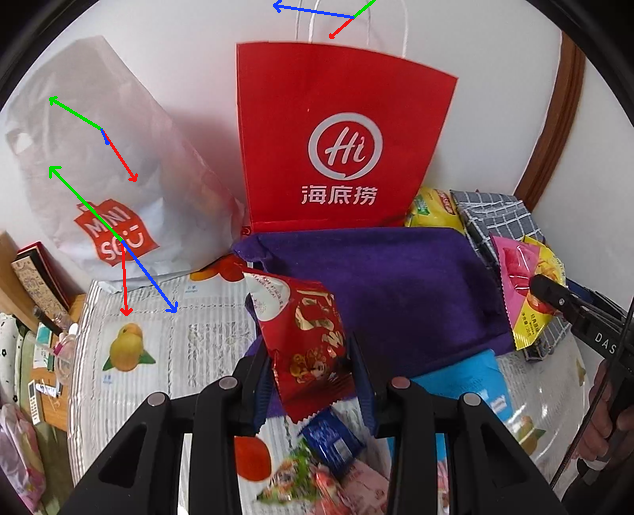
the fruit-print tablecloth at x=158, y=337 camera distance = 10 inches
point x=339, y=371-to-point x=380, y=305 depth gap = 8 inches
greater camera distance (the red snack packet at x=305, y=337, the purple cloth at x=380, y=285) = the purple cloth
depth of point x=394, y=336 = 11 inches
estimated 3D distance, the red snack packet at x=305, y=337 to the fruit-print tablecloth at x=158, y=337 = 10 inches
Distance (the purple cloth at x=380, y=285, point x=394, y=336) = 3 inches
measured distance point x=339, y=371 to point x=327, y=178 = 9 inches
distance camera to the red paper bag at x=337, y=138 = 9 inches
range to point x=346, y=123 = 8 inches
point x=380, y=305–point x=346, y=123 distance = 9 inches
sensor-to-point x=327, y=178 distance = 11 inches
